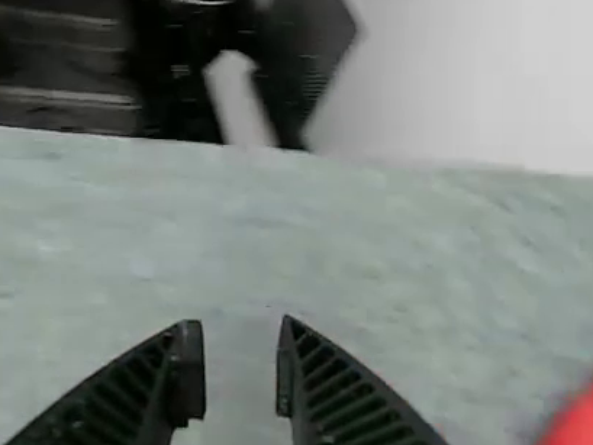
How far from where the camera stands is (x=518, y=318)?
312 mm

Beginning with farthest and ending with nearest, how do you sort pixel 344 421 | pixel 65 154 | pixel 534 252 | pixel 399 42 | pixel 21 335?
pixel 399 42, pixel 534 252, pixel 65 154, pixel 21 335, pixel 344 421

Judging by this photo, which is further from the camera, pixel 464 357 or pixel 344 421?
pixel 464 357

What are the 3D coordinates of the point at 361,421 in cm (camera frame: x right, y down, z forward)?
(1.0, 3.0, 10.1)

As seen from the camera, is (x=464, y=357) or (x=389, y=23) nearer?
(x=464, y=357)

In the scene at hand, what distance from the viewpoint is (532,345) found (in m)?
0.304

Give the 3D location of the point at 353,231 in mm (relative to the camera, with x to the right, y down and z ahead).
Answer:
(26, 4, 309)

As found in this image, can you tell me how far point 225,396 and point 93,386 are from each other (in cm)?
14.4

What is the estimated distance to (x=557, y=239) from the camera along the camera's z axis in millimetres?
353

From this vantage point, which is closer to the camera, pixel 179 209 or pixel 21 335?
pixel 21 335

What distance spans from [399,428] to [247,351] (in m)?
0.161

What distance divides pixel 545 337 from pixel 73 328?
0.207 metres

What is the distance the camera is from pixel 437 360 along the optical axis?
0.283 m

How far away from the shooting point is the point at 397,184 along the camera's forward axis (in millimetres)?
335

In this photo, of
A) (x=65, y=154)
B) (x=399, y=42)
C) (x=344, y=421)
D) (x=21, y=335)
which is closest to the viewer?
(x=344, y=421)

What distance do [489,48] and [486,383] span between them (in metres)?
0.447

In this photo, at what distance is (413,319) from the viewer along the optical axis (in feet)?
0.956

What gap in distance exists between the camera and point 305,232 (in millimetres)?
299

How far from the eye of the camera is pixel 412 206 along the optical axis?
0.329 metres

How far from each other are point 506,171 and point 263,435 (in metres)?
0.208

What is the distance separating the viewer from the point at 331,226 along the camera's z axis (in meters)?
0.306

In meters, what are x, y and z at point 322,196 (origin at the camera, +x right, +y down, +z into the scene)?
(0.012, -0.012, 0.315)

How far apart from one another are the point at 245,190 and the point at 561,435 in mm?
159
